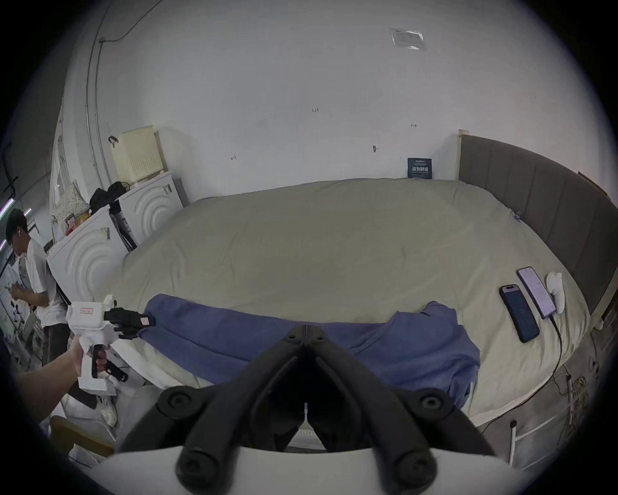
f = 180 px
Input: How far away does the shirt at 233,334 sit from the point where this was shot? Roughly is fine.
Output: 29 cm
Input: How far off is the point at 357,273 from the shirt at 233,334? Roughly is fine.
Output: 29 cm
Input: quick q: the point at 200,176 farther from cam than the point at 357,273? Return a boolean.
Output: True
